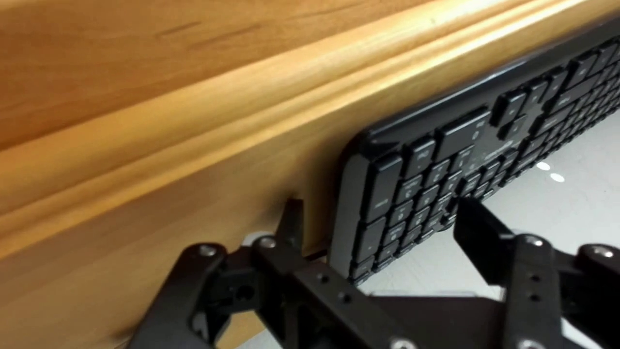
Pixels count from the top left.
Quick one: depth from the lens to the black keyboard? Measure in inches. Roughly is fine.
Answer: That's 6 inches.
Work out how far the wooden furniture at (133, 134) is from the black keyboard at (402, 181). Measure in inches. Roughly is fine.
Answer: Estimated: 4 inches.
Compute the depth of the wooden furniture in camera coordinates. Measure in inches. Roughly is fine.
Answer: Its depth is about 4 inches.
